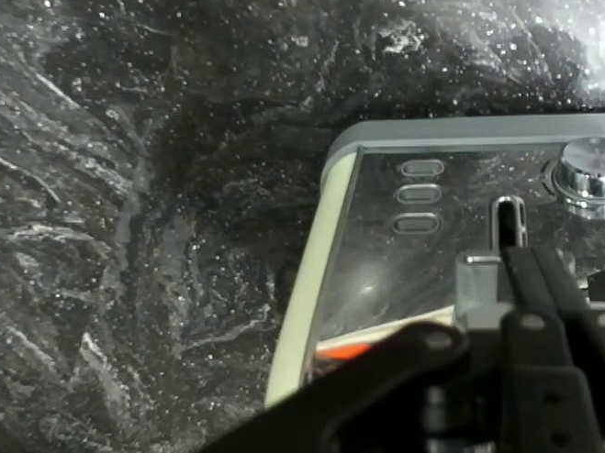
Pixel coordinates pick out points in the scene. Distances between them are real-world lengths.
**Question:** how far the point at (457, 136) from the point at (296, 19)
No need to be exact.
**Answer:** 8 cm

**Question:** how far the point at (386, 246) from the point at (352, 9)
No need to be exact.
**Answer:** 10 cm

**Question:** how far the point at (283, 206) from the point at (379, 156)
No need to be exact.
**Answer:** 7 cm

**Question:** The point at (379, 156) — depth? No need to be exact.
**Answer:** 26 cm

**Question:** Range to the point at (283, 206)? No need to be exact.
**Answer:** 32 cm

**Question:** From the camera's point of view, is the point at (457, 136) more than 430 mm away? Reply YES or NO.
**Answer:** NO

